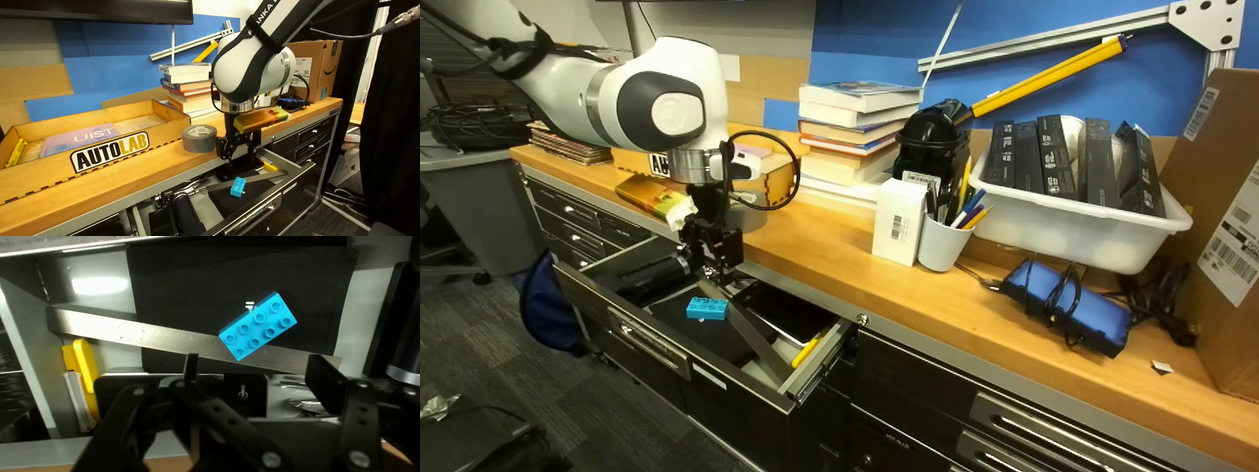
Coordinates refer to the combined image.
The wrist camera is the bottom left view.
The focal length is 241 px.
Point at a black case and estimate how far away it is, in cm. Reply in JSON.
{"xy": [190, 292], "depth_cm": 23.9}
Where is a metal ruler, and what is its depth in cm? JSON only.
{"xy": [164, 337], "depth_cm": 24.6}
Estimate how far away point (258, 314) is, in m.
0.230
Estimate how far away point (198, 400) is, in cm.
10.0
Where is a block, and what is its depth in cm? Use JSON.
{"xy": [257, 326], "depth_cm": 23.4}
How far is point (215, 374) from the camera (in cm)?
26.7
